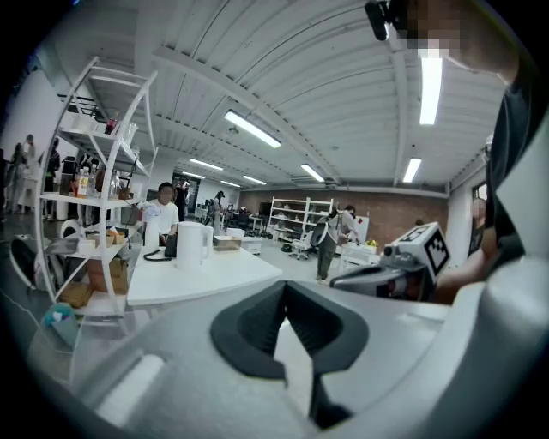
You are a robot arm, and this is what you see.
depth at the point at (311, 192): 5.13 metres
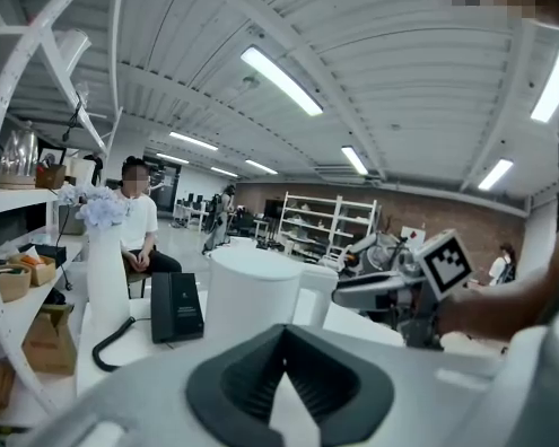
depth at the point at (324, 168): 4.63 metres
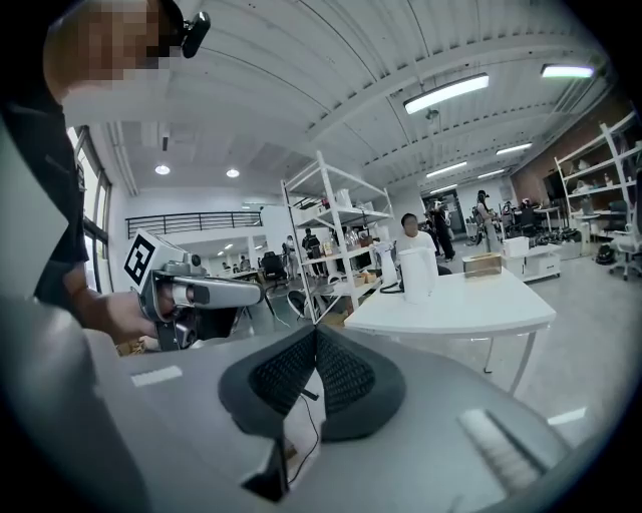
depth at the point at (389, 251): 0.96 metres
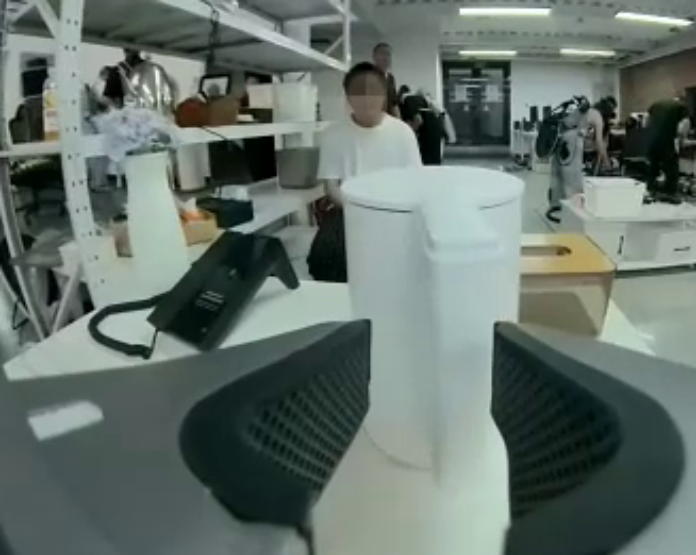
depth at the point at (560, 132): 2.33 metres
